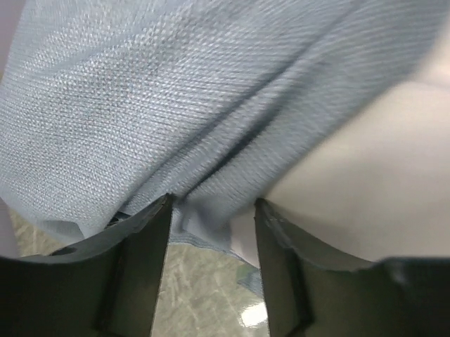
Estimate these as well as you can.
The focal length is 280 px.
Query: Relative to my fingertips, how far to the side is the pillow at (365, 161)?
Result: Right by 6.6 cm.
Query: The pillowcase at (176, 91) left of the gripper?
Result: Yes.
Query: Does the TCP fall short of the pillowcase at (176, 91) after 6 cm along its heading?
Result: No.
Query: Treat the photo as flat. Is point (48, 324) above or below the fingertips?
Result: Below.
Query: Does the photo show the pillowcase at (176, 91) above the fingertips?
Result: Yes.
